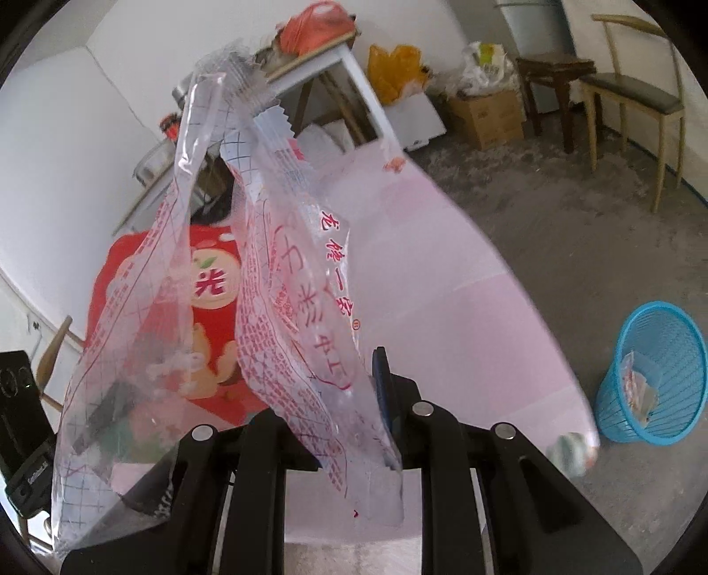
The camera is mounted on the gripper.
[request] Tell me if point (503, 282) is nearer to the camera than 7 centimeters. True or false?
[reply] False
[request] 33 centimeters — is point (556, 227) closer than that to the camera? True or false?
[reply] False
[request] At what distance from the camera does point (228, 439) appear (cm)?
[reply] 6.9 centimeters
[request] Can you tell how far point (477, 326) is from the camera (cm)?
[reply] 16.6 centimeters
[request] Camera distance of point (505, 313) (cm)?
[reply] 16.1 centimeters
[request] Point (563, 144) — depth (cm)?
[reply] 87.6 centimeters
